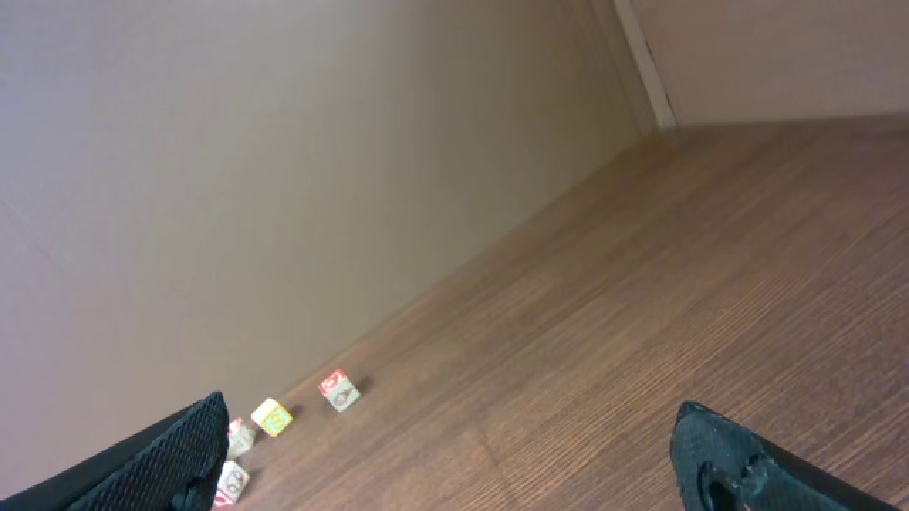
end effector tip to the cube at x=338, y=391 distance (inches) = 17
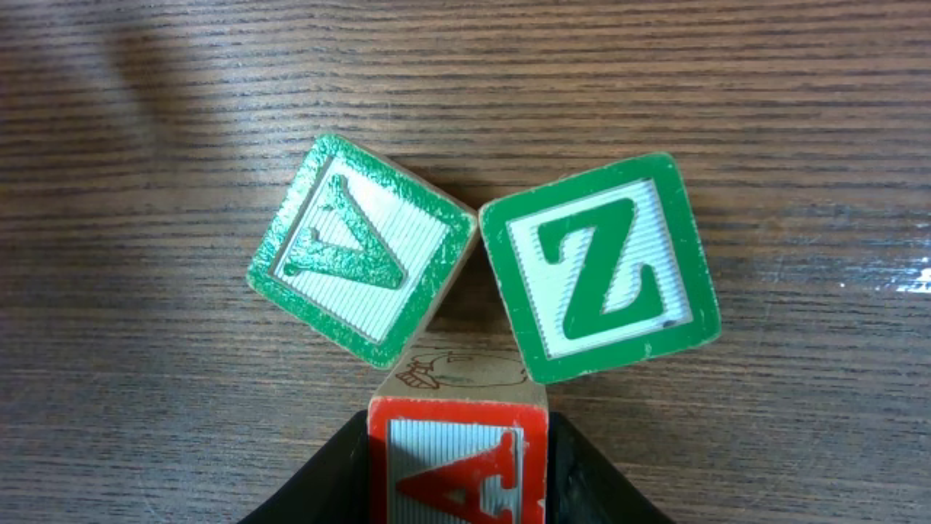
end effector tip to the cube at x=592, y=242 distance (inches) = 2
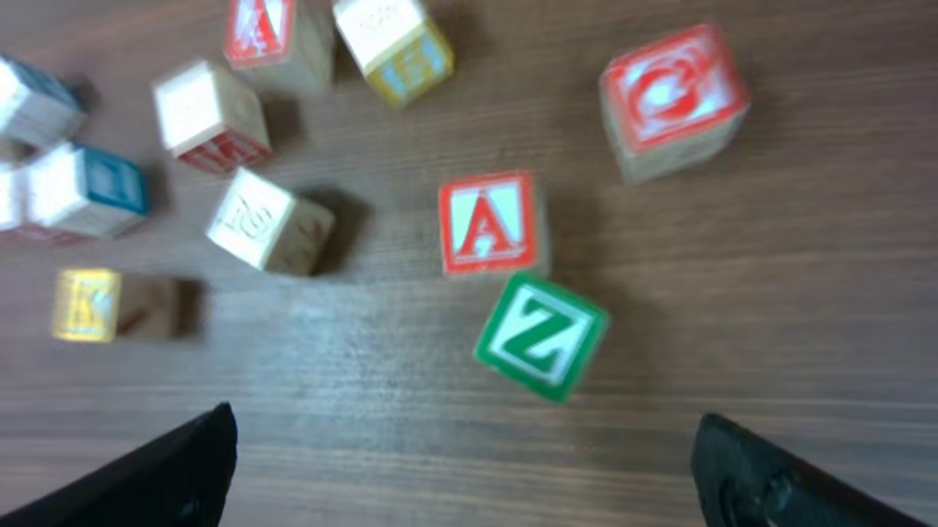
end effector tip to the cube at x=676, y=100 distance (inches) = 4
